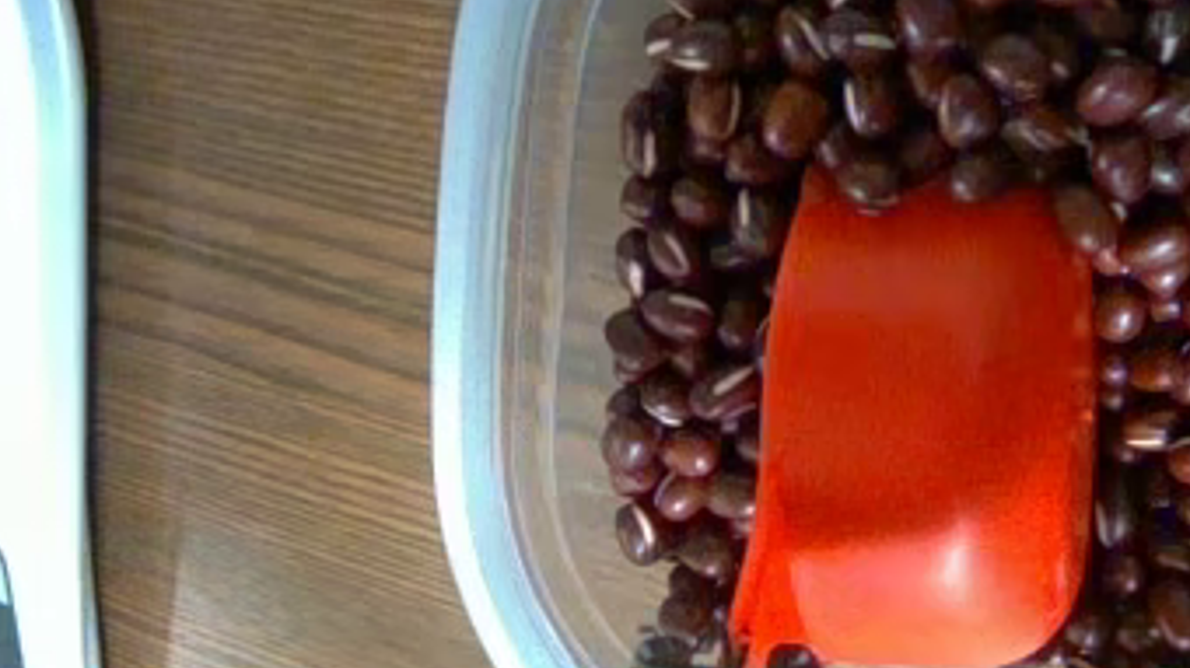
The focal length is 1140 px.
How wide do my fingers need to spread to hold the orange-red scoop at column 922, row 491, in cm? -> 3.3
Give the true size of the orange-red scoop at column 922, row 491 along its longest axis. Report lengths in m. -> 0.047
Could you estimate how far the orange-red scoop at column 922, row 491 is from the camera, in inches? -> 4.2
